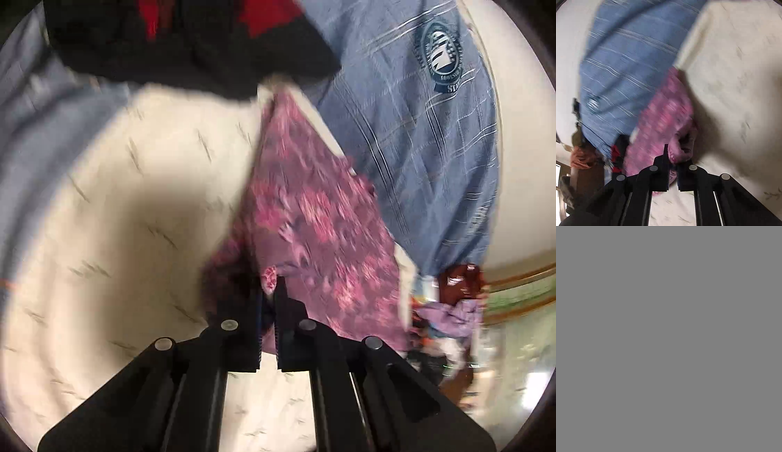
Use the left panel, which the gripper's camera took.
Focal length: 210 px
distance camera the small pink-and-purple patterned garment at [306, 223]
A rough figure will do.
21cm
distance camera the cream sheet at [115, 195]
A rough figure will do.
12cm
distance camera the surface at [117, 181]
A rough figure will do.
12cm
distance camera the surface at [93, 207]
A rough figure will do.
10cm
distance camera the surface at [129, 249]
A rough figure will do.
12cm
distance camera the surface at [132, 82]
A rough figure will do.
11cm
